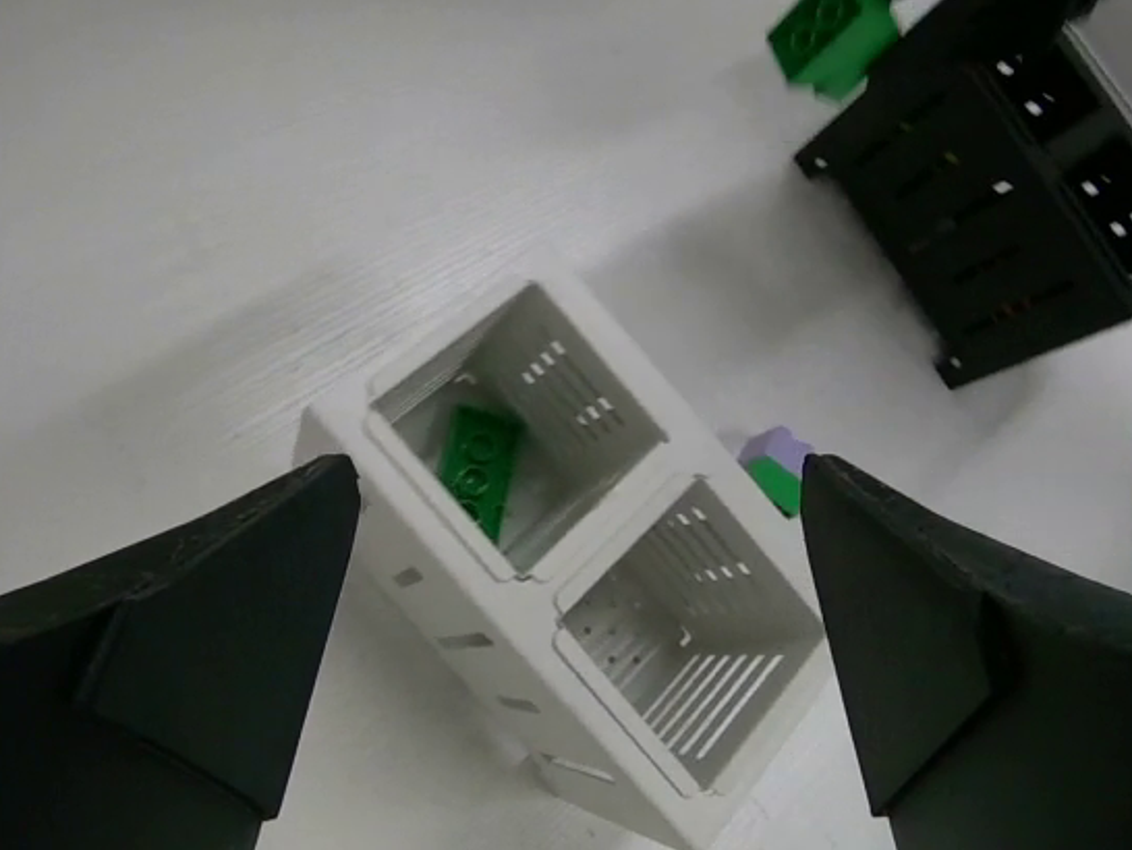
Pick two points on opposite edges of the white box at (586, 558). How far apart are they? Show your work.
Physical size ≈ 18.1 cm
Opposite edges: (410, 351), (764, 766)
Size in pixels = √((764 − 410)² + (766 − 351)²) = 545 px
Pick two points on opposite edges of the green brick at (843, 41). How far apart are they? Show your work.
Physical size ≈ 4.2 cm
Opposite edges: (800, 2), (869, 65)
Size in pixels = √((869 − 800)² + (65 − 2)²) = 93 px
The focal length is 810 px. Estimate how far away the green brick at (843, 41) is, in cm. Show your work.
Depth = focal length × physical size ÷ size in pixels = 810 × 4.2 ÷ 93 = 36.6 cm
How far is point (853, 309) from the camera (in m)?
0.519
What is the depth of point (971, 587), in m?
0.083
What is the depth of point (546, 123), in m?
0.473
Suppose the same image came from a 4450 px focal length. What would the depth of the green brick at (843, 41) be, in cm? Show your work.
Depth = focal length × physical size ÷ size in pixels = 4450 × 4.2 ÷ 93 = 201.0 cm
